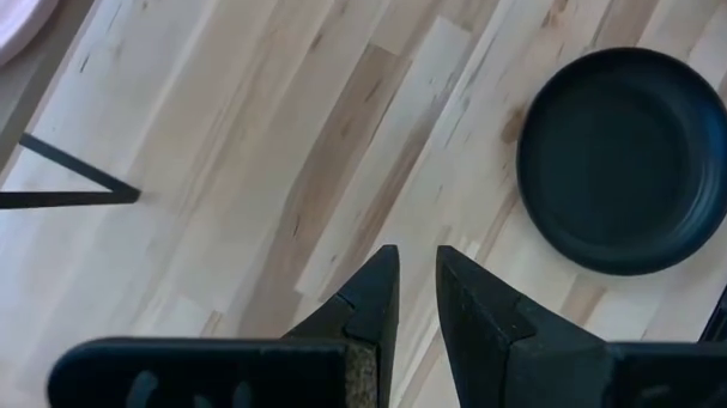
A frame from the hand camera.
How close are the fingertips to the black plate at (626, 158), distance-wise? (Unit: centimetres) 32.7
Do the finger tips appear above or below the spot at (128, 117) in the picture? below
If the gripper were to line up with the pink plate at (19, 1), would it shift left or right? left
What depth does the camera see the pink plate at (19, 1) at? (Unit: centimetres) 18.9
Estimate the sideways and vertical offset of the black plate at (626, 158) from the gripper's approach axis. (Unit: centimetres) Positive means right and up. [21.0, -3.3]
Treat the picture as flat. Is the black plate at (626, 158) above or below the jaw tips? above
